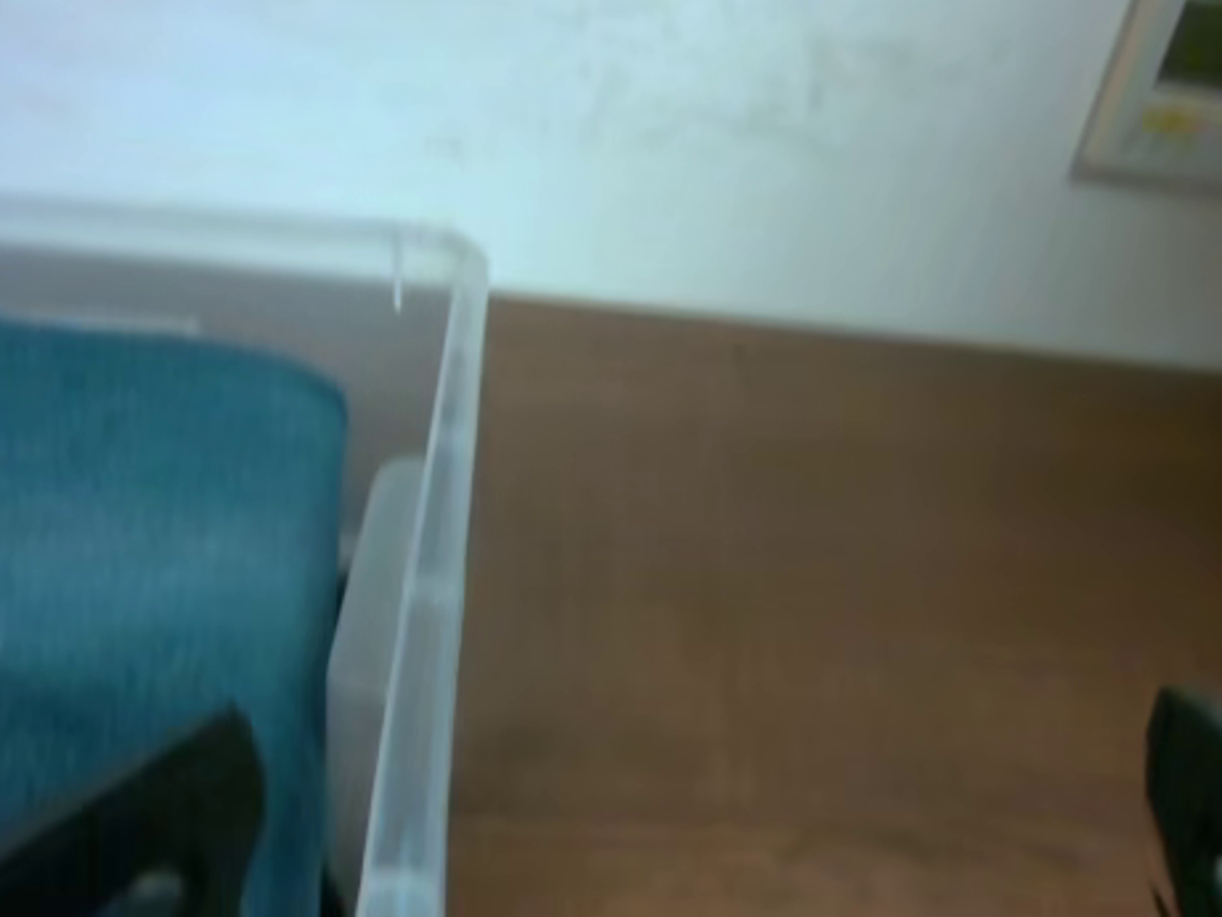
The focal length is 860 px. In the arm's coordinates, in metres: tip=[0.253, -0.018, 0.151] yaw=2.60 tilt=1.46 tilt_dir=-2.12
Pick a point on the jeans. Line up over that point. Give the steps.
Jeans: at (70, 573)
Spot straight below the gripper: below the picture
Gap right in the picture ≈ -0.126 m
Gap up in the picture ≈ 0.081 m
Picture right, in the arm's axes = (cos(yaw), sin(yaw)) = (cos(2.60), sin(2.60)) = (-0.857, 0.516)
Picture up, in the arm's axes = (-sin(yaw), cos(yaw)) = (-0.516, -0.857)
Move = gap right × picture right + gap up × picture up = -0.126 × (-0.857, 0.516) + 0.081 × (-0.516, -0.857) = (0.066, -0.134) m
Goal = tip + move = (0.253, -0.018) + (0.066, -0.134) = (0.319, -0.152) m
Length of the move = √(0.066² + (-0.134)²) = 0.149 m
Already lined up (within 0.02 m)? 0.149 ≥ 0.02, so no
